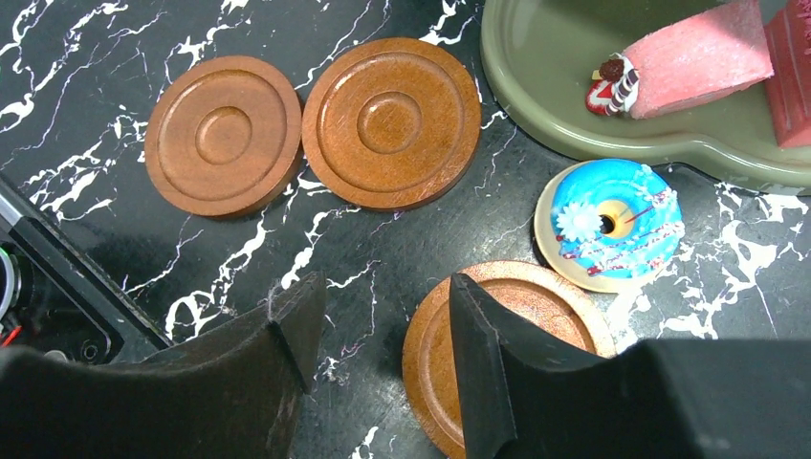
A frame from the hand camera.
To bring the blue donut near [621, 182] to the middle of the view, should the viewport pan right or left?
right
With a single light equally far from each, which of the blue donut near [621, 182] or the brown saucer near [392, 110] would shade a tinier patch of the surface behind it?
the blue donut
If your backpack had only a little room left, which would be harder to squeeze in: the blue donut near [621, 182] or the brown saucer near [392, 110]?
the brown saucer
If this image were displayed mirrored, would the blue donut near [621, 182] show up on the right or left half?
left
